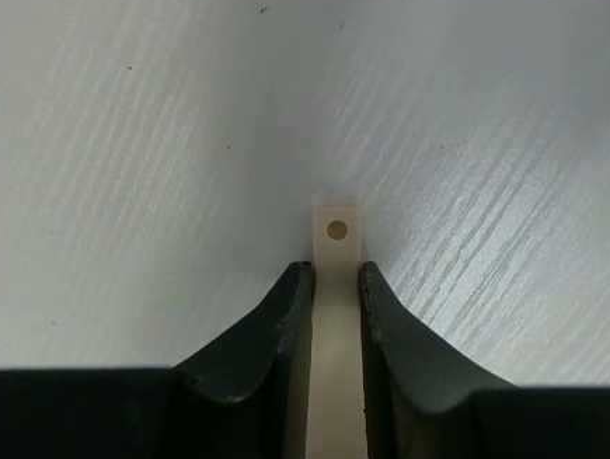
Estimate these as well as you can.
- closer one (pixel (x=101, y=430), pixel (x=520, y=324)): pixel (x=101, y=430)
- nearer of pixel (x=135, y=402) and pixel (x=37, y=84): pixel (x=135, y=402)
- pixel (x=453, y=76) → pixel (x=124, y=7) length: 7.9 cm
- pixel (x=124, y=7) camera range: 12.6 cm
- straight-line distance pixel (x=135, y=402) to pixel (x=490, y=115): 11.8 cm
- Euclidean distance pixel (x=101, y=430) to pixel (x=520, y=324): 14.1 cm
- pixel (x=453, y=76) depth (from camera): 12.8 cm
